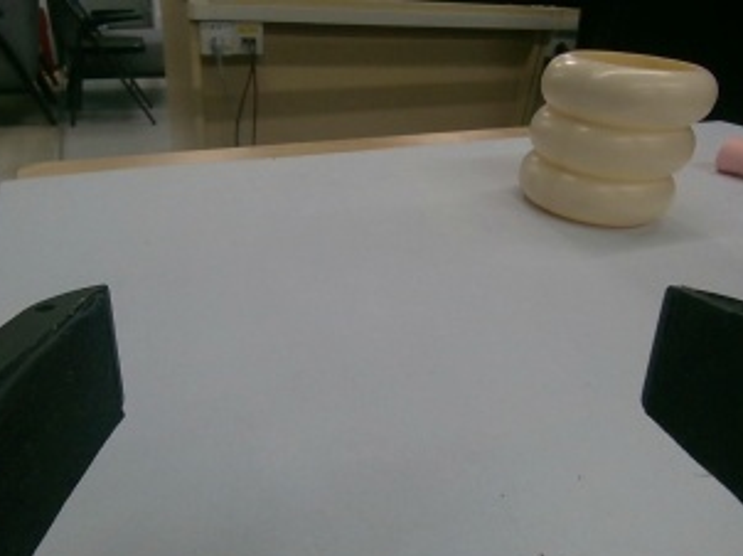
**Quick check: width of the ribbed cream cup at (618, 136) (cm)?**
10.2cm.

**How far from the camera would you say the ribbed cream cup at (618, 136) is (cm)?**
32.9cm.

